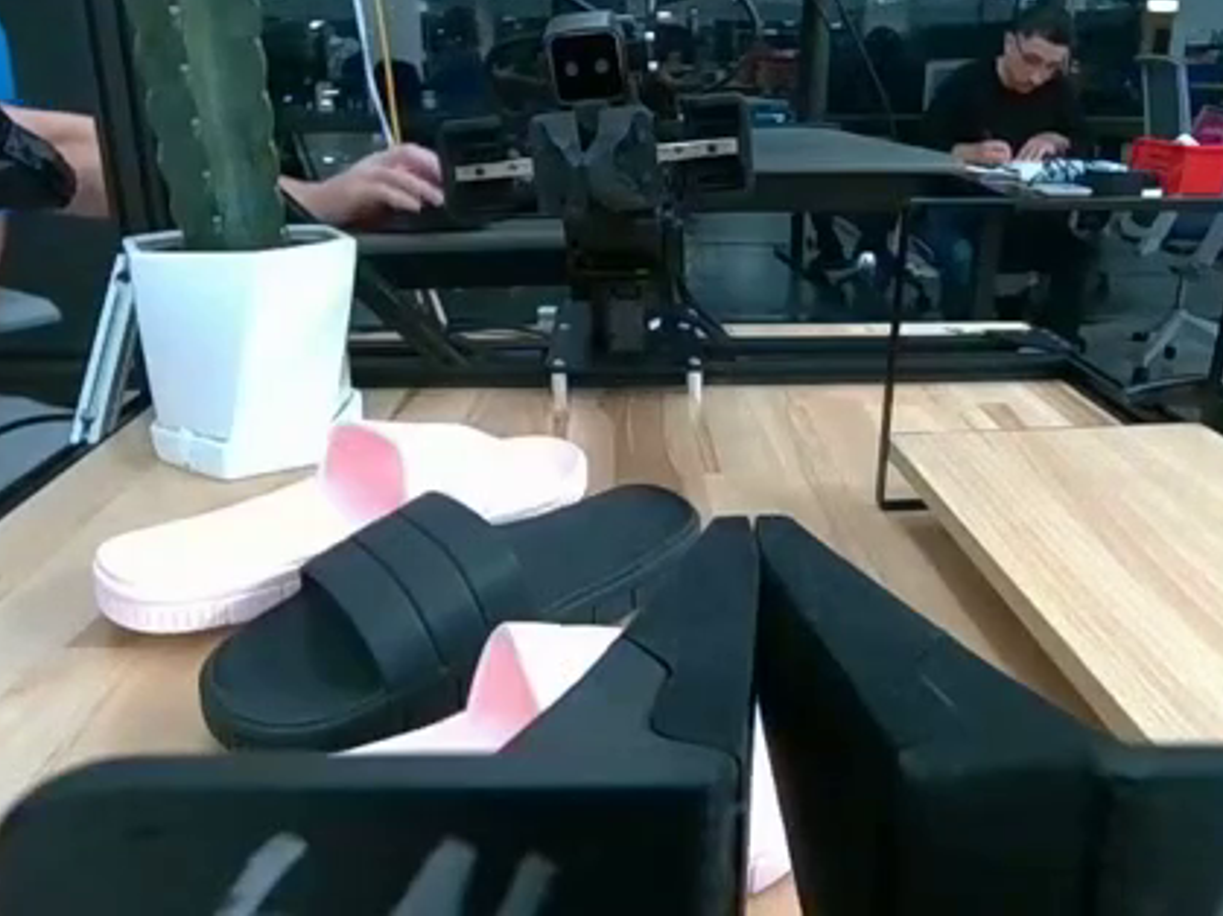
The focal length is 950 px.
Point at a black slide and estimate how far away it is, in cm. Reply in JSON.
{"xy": [340, 672], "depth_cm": 36.6}
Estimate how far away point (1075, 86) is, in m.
3.160
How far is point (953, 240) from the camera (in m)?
3.185
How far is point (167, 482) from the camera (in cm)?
58.4
